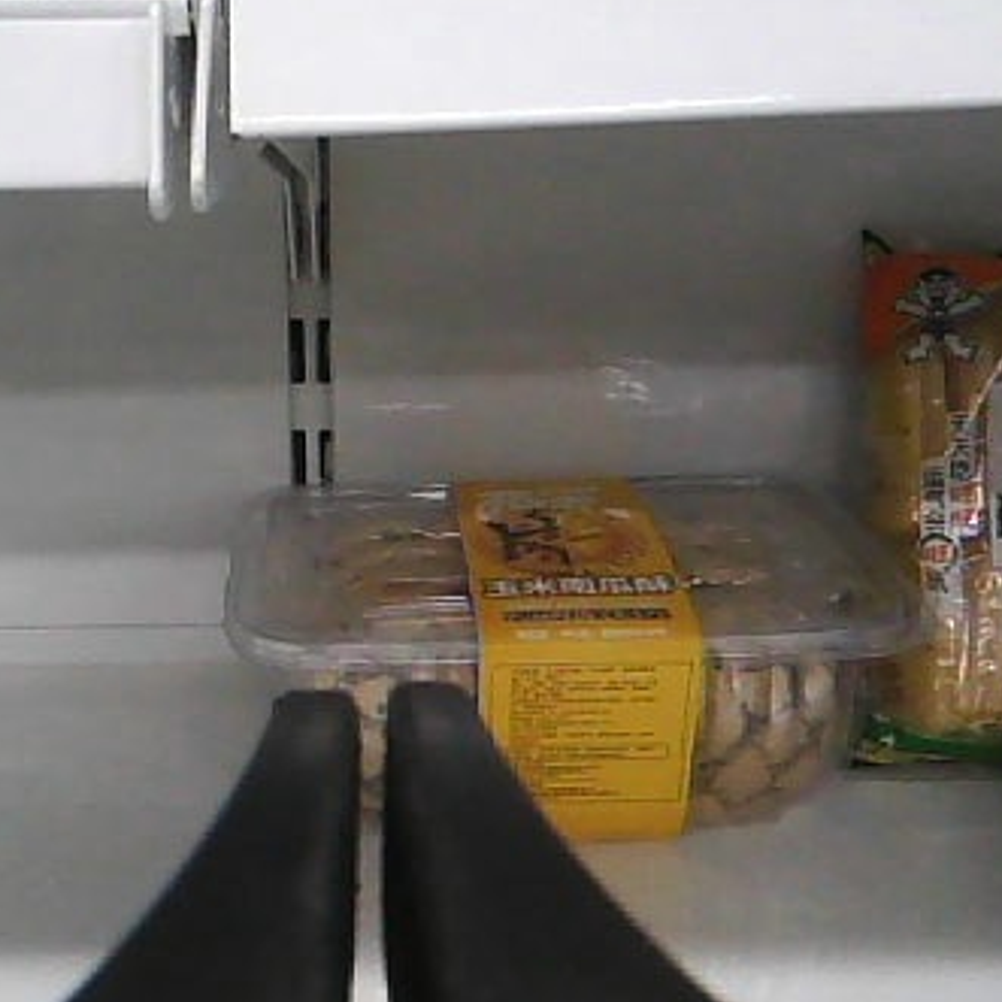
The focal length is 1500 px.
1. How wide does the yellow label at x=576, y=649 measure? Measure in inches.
~2.9 in.
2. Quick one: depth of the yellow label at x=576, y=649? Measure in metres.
~0.495 m.
